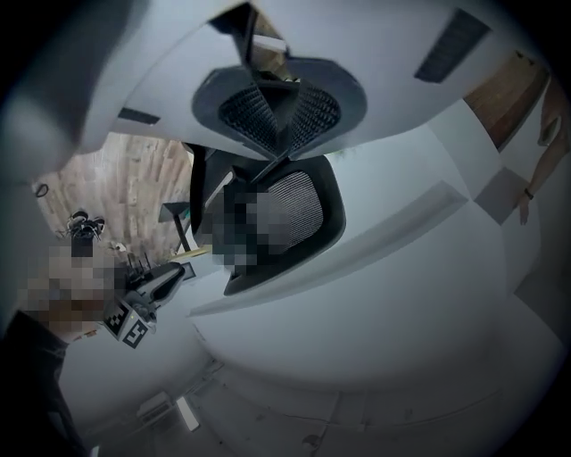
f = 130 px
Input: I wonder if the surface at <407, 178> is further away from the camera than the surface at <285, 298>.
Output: no
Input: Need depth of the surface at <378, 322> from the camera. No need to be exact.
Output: 71 centimetres
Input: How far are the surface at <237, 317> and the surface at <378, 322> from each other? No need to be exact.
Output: 159 centimetres
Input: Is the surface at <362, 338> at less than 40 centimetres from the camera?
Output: no
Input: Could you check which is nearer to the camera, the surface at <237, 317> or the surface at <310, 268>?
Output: the surface at <310, 268>
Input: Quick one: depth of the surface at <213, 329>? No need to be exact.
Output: 213 centimetres
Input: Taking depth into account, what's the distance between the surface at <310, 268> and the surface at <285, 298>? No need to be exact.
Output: 35 centimetres
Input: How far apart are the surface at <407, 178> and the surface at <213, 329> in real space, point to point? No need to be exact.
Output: 354 centimetres
